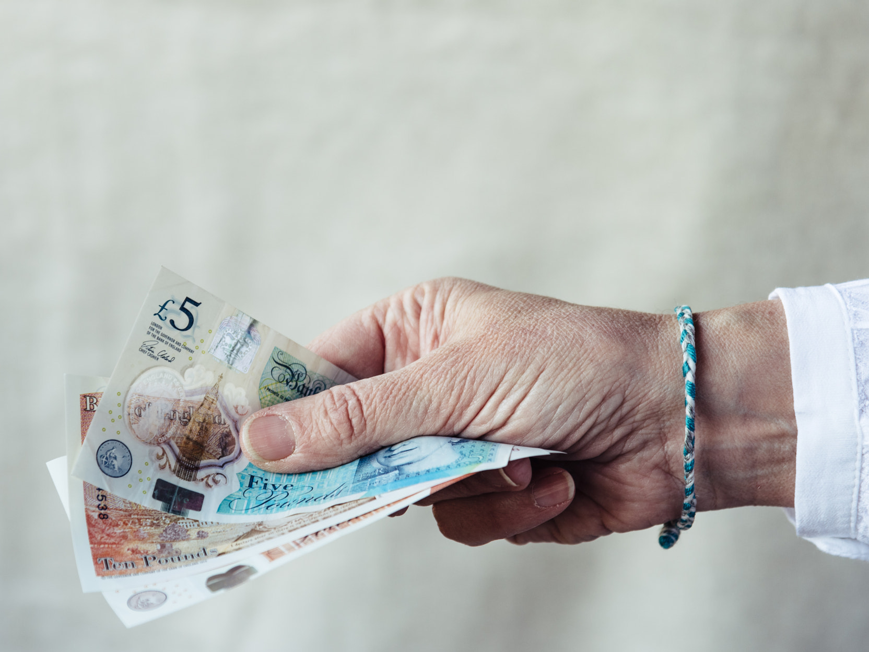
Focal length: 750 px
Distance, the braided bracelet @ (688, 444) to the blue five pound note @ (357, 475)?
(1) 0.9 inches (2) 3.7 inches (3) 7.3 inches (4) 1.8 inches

2

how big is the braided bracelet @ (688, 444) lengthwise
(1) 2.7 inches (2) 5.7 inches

1

